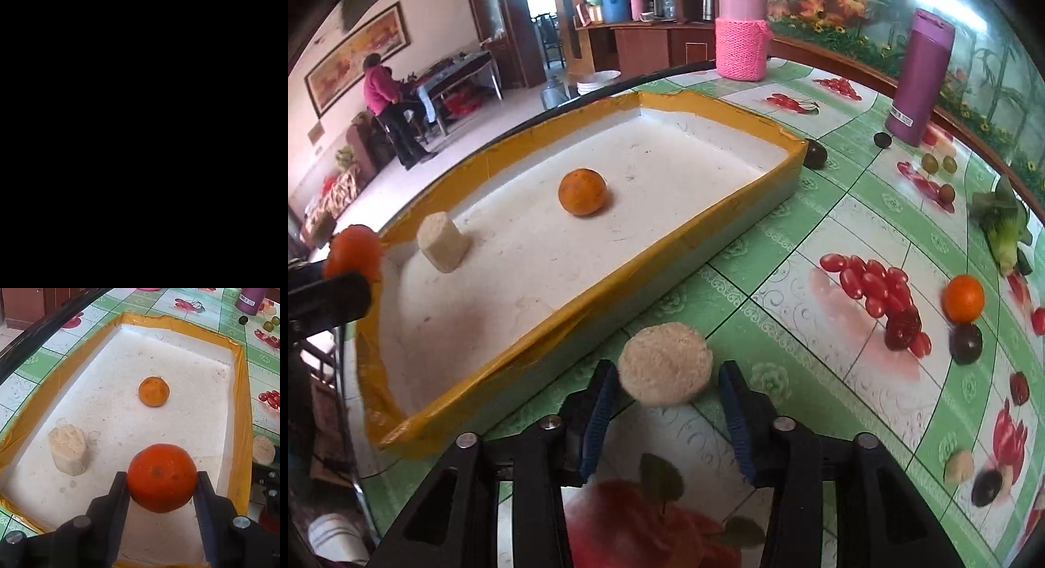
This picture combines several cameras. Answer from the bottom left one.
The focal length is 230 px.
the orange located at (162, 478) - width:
0.035 m
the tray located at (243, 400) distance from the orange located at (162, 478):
0.167 m
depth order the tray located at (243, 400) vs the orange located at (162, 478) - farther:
the tray
